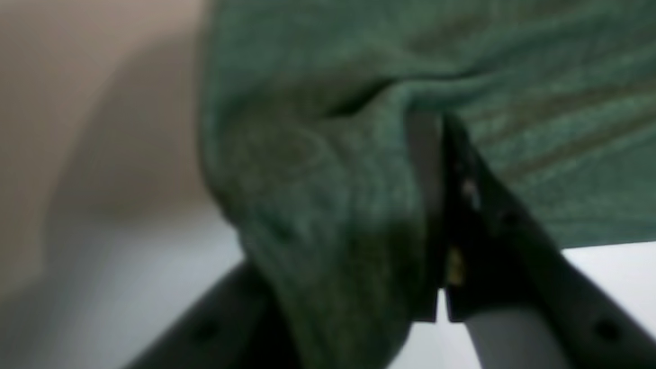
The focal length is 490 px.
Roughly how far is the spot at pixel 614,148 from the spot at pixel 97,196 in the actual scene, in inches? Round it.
~6 inches

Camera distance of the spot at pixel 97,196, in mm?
~134 millimeters

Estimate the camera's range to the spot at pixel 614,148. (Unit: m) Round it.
~0.15 meters

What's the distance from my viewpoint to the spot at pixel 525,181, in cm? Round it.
~15 centimeters

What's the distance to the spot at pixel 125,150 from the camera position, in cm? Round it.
~13 centimeters

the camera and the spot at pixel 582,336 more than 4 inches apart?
no

